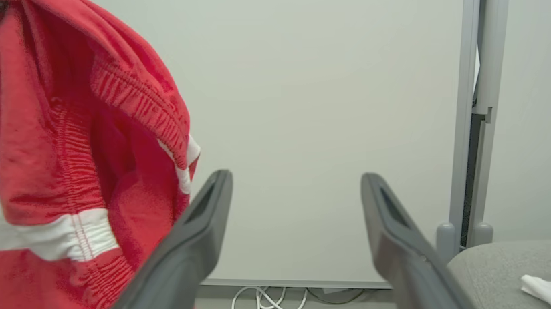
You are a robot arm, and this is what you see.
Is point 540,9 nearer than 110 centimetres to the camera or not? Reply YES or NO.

YES

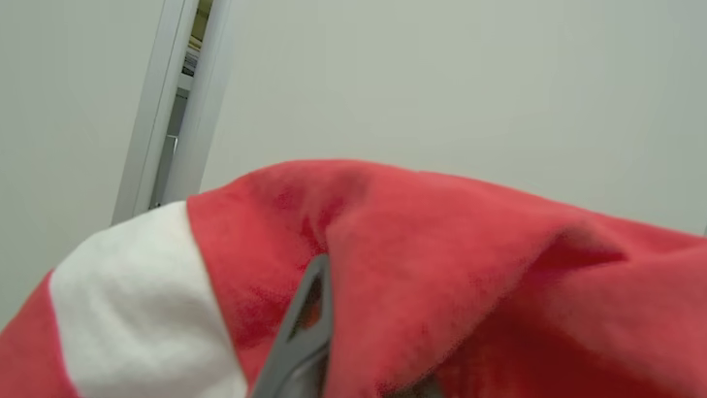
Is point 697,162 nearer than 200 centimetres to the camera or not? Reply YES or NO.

YES

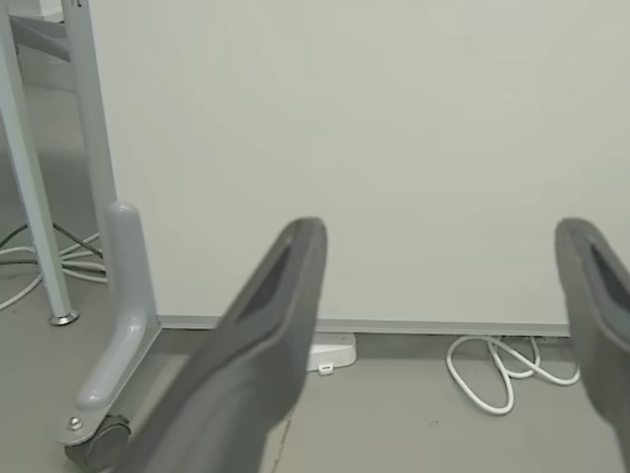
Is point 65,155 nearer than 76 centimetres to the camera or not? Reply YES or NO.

NO

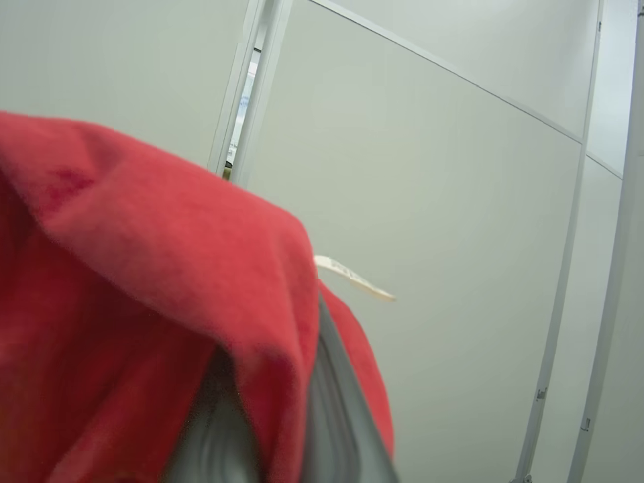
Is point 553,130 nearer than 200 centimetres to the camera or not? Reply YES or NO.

YES

